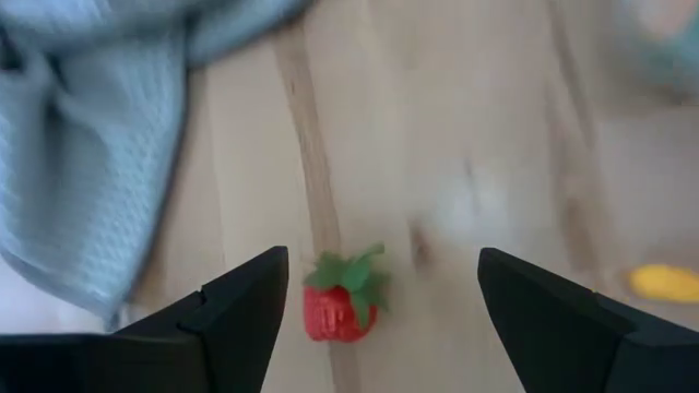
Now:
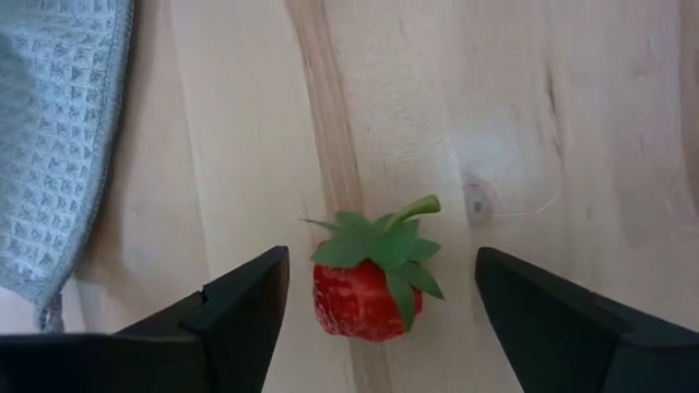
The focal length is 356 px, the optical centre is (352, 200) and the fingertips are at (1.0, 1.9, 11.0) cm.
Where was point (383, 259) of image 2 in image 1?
[349, 284]
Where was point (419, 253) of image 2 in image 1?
[373, 281]
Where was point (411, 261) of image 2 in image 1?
[367, 286]
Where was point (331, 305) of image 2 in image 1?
[314, 316]
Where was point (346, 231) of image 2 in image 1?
[326, 266]
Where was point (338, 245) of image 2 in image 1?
[319, 275]
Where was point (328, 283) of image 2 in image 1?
[312, 301]
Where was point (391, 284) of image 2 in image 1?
[353, 302]
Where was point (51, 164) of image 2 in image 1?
[117, 217]
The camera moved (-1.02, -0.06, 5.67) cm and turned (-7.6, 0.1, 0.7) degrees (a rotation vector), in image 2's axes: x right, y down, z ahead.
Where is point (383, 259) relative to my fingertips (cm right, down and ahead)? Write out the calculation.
Same point in image 1: (349, 284)
Lens distortion: small
Without the rotation = (349, 284) rotated by (7.6, -0.1, -0.7) degrees = (349, 235)
Parallax in x = 349 − 383 = -34 px
Pixels from centre = 349 − 352 = -3 px
Depth = (focal length × move right − pixels from centre × move ahead) ÷ parallax = (356 × (-1.02) − (-3) × 5.67) ÷ (-34) = (-363.12 − (-17.01)) ÷ (-34) = -346.11 ÷ (-34) = 10.2 cm
Right of the camera = (x − centre x) × depth ÷ focal length = (383 − 352) × 10.2 ÷ 356 = 0.9 cm
Down from the camera = (y − centre y) × depth ÷ focal length = (259 − 200) × 10.2 ÷ 356 = 1.7 cm
Offset = (right, down, depth) − fingertips = (0.9, 1.7, 10.2) − (1.0, 1.9, 11.0) = (-0.1, -0.2, -0.8) cm
If I closed now, would that point be between the fingertips? yes
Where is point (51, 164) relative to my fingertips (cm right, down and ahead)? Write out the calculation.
Same point in image 1: (117, 217)
Lens distortion: small
Without the rotation = (117, 217) rotated by (7.6, -0.1, -0.7) degrees = (116, 173)
Parallax in x = 116 − 51 = 65 px
Pixels from centre = 116 − 352 = -236 px
Depth = (focal length × move right − pixels from centre × move ahead) ÷ parallax = (356 × (-1.02) − (-236) × 5.67) ÷ 65 = (-363.12 − (-1338.12)) ÷ 65 = 975 ÷ 65 = 15.0 cm
Right of the camera ≈ -12.9 cm
Down from the camera ≈ -1.5 cm
Offset = (right, down, depth) − fingertips = (-12.9, -1.5, 15.0) − (1.0, 1.9, 11.0) = (-13.9, -3.4, 4.0) cm
If I closed now, would that point be between the fingertips? no
